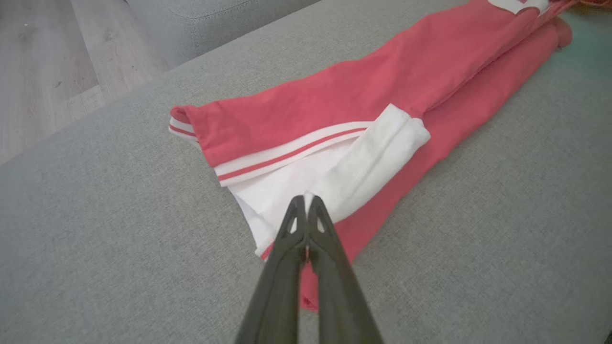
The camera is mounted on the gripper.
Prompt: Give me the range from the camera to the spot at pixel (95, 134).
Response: Looking through the camera, the spot at pixel (95, 134) is about 0.246 m away.

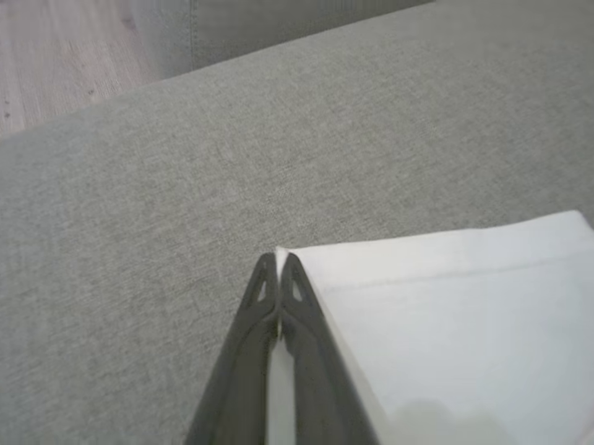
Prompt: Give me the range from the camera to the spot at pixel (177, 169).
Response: Looking through the camera, the spot at pixel (177, 169) is about 0.128 m away.

